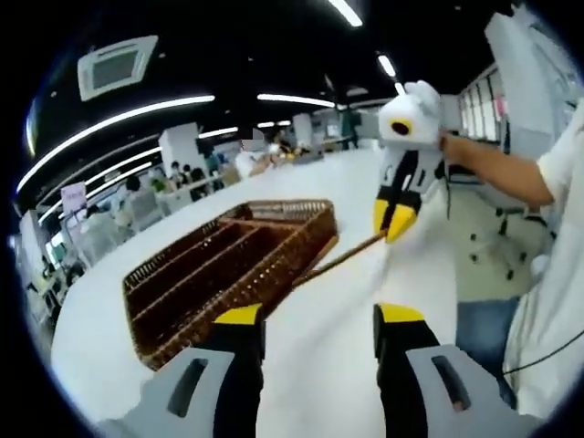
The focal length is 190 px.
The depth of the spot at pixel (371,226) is 32.3 centimetres.
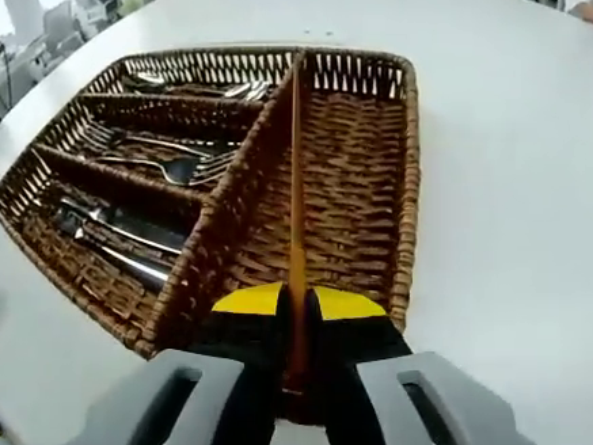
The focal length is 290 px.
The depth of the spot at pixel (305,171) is 20.3 centimetres.
